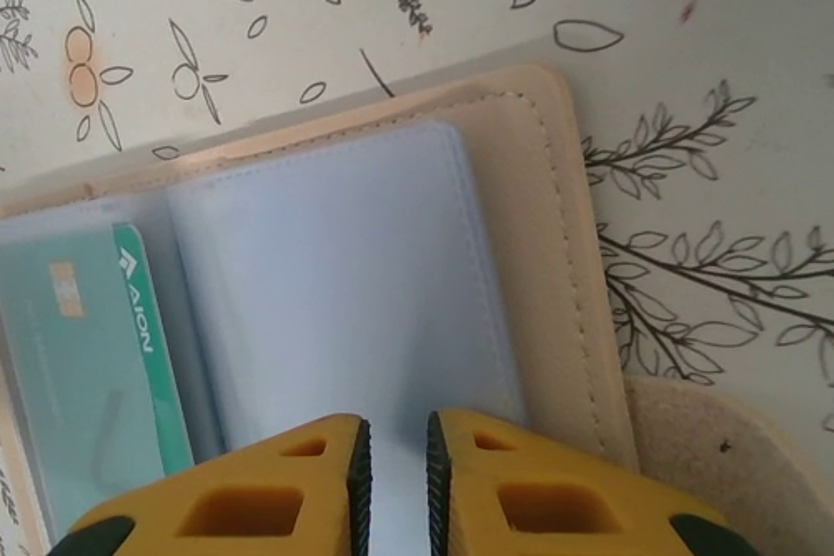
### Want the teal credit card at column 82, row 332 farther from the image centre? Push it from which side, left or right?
Right.

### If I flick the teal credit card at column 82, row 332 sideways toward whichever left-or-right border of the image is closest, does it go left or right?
Left.

